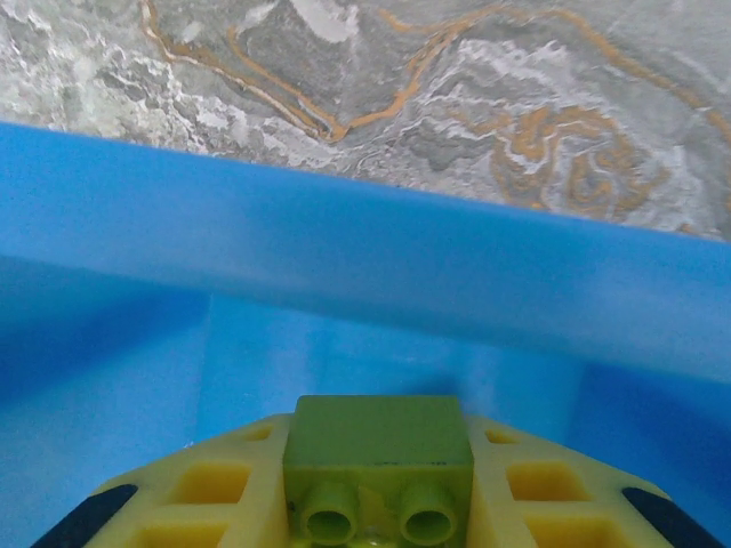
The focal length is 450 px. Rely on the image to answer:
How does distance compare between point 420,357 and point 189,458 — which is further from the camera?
point 420,357

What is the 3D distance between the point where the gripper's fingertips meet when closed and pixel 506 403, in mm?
70

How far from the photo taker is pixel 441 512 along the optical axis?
0.069m

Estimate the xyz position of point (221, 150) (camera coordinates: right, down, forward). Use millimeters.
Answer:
(-50, -41, 148)

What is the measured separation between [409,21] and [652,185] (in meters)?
0.094

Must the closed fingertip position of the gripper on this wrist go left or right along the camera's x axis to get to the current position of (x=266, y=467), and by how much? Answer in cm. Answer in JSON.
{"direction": "left", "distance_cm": 1.7}

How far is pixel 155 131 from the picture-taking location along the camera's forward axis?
149mm

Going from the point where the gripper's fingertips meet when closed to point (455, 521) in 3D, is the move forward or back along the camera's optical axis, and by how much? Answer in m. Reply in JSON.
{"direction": "back", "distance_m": 0.021}

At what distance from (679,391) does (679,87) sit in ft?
0.311

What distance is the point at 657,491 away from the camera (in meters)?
0.061

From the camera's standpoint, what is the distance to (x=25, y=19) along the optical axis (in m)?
0.148

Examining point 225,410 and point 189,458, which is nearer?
point 189,458

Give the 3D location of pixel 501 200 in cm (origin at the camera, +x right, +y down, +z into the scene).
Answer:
(4.3, -2.4, 14.5)

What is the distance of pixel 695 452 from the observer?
0.339 feet

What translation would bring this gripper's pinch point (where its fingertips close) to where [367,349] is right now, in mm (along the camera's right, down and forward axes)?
(-3, -10, 55)

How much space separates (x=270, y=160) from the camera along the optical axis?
14.7cm

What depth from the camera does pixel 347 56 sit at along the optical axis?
5.65 inches

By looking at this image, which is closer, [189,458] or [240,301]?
[189,458]

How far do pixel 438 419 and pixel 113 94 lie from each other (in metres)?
0.147

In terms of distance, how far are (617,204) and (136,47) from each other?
166mm

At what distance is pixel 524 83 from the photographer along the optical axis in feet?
0.465

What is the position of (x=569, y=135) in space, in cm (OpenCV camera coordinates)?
(6.3, -4.5, 14.2)

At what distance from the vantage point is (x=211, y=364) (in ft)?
0.488

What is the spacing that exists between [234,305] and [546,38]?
131 millimetres
